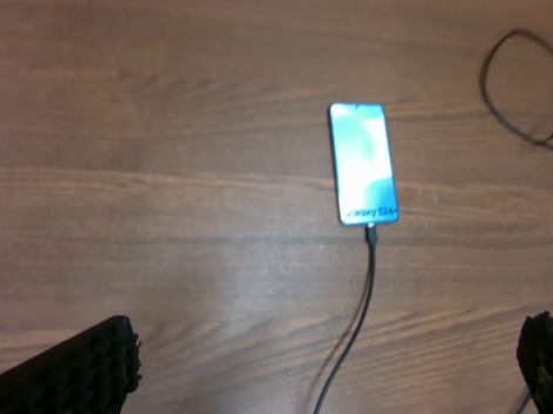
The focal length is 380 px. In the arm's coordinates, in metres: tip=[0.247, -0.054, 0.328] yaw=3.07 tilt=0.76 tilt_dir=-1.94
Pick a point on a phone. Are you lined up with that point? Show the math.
Phone: pixel (364, 182)
Spot straight below the gripper: (234, 311)
Offset right in the picture ≈ 0.147 m
Offset up in the picture ≈ 0.156 m
Picture right, in the arm's axes = (cos(yaw), sin(yaw)) = (cos(3.07), sin(3.07)) = (-0.997, 0.072)
Picture up, in the arm's axes = (-sin(yaw), cos(yaw)) = (-0.072, -0.997)
Move = offset right * picture right + offset up * picture up = 0.147 * (-0.997, 0.072) + 0.156 * (-0.072, -0.997) = (-0.158, -0.145) m
Goal = tip + move = (0.247, -0.054) + (-0.158, -0.145) = (0.089, -0.199) m
Distance to move = sqrt((-0.158)^2 + (-0.145)^2) = 0.214 m
Lined up (within 0.02 m)? 0.214 >= 0.02, so no
